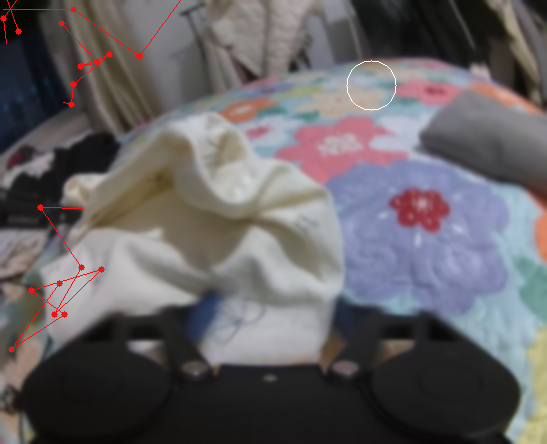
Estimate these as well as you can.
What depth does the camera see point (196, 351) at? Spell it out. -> six centimetres
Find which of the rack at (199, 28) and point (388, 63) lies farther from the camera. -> the rack at (199, 28)
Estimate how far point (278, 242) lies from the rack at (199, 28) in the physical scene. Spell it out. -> one hundred forty-six centimetres
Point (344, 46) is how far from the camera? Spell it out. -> one hundred thirteen centimetres
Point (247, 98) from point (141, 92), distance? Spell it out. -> one hundred nine centimetres
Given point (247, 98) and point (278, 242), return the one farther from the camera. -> point (247, 98)
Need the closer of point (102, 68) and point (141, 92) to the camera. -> point (102, 68)
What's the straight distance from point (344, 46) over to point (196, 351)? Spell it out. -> one hundred sixty-three centimetres
